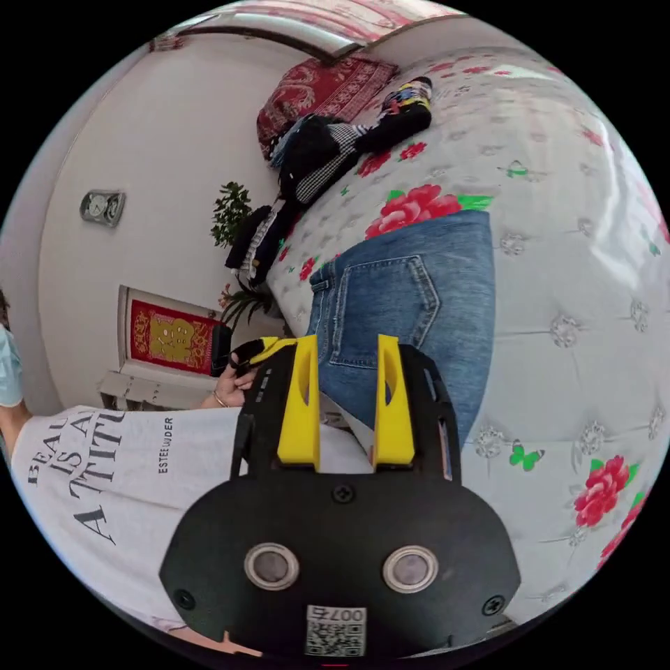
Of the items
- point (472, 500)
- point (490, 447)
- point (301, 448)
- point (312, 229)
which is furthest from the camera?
point (312, 229)

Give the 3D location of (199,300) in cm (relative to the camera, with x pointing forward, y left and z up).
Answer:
(155.5, 130.5, 41.1)

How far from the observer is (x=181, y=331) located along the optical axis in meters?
1.643

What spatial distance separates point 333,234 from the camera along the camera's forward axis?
546 millimetres

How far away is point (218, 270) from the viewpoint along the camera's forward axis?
1.517 m

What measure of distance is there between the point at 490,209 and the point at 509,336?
0.199 m

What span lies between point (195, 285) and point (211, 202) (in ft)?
2.473

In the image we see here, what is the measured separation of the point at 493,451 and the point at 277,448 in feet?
0.770

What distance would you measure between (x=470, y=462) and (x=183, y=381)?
8.207 feet

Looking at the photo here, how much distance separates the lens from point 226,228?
1101 mm

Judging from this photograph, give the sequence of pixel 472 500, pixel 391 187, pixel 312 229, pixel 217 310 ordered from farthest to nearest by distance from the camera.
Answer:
pixel 217 310
pixel 312 229
pixel 391 187
pixel 472 500

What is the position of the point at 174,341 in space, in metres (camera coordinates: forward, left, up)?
(1.649, 1.726, 0.029)

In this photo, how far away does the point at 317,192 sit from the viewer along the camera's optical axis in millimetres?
709

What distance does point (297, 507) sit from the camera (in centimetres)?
4.1

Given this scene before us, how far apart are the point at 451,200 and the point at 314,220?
0.591 m

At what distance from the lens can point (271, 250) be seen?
37.59 inches

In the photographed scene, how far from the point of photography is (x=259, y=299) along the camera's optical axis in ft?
5.515

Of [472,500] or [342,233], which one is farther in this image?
[342,233]

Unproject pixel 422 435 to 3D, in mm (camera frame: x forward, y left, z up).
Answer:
(64, -31, -34)

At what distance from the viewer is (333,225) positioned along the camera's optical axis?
0.563 m

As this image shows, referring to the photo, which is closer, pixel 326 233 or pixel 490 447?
pixel 490 447

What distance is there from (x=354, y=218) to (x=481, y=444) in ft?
1.852

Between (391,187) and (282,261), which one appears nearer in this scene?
(391,187)
